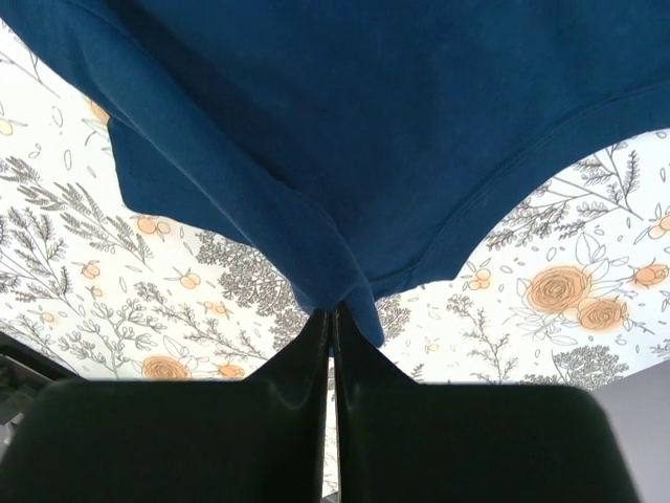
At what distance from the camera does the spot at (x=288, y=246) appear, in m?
0.210
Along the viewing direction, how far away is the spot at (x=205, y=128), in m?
0.197
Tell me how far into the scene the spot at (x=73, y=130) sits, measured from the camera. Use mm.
224
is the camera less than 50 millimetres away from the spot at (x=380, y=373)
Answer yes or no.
No.
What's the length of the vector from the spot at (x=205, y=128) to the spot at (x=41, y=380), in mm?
296
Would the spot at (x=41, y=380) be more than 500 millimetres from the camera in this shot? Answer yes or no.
No.
